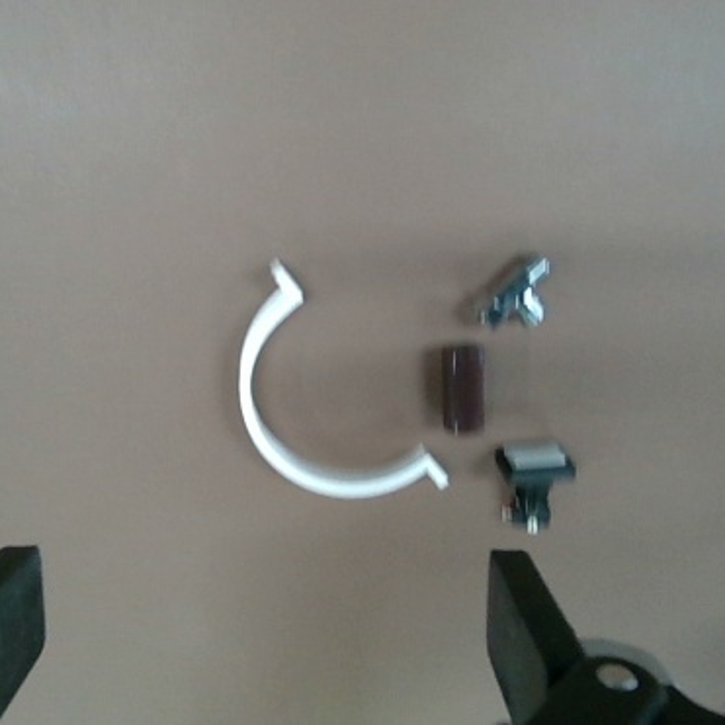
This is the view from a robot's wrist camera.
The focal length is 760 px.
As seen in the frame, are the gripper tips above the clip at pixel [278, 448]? no
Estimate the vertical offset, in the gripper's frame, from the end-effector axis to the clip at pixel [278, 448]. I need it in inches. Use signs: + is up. -2.9
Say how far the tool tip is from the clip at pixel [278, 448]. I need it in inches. 14.9
